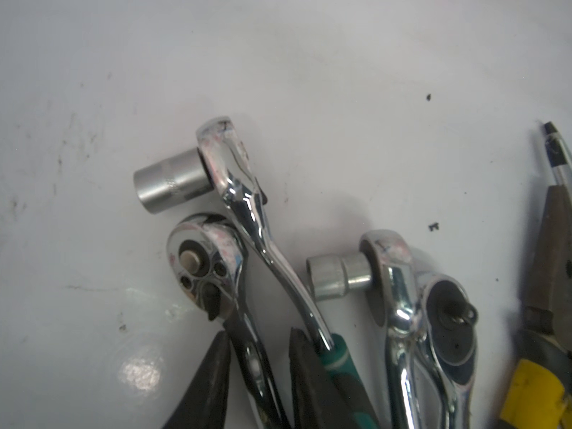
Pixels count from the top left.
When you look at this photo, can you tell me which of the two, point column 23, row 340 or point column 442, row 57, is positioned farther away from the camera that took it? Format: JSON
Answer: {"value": "point column 442, row 57"}
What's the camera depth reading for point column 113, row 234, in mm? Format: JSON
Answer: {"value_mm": 91}
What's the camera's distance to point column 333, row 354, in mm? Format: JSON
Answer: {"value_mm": 91}
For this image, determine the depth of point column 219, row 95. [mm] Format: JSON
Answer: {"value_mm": 106}
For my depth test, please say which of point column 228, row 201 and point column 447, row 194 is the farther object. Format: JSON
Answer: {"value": "point column 447, row 194"}
